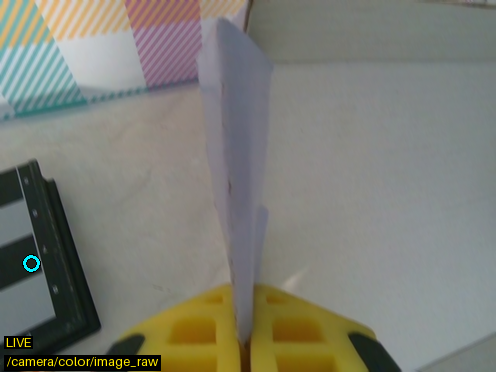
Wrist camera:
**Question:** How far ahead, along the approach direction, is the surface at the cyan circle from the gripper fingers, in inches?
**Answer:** 5.4 inches.

